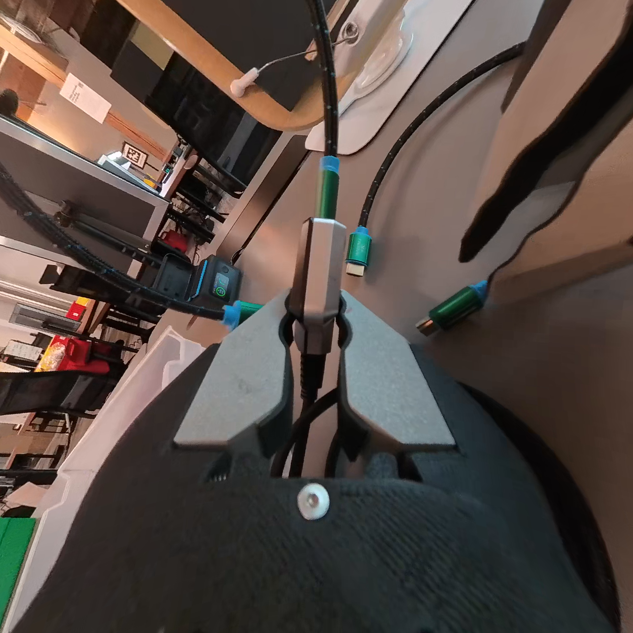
Question: How far into the scene is point (85, 341), counting from the camera (millimeters)? Number only.
Answer: 2079

Question: Relative to the camera, is point (241, 357) nearer than point (554, 173)? Yes or no?
Answer: yes

Question: Which is further into the scene, point (497, 368) or point (590, 570)?
Answer: point (497, 368)

Question: Tell me the distance from the viewpoint to point (595, 376). Use millimeters. Number only.
Answer: 109

